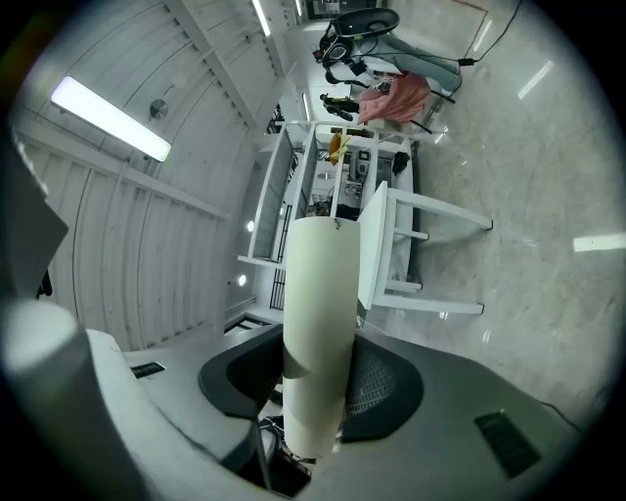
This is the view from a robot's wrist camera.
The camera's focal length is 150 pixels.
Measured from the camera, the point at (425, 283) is 119 cm away.
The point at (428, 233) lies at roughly 126 cm from the camera.
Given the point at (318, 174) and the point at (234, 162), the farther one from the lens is the point at (318, 174).
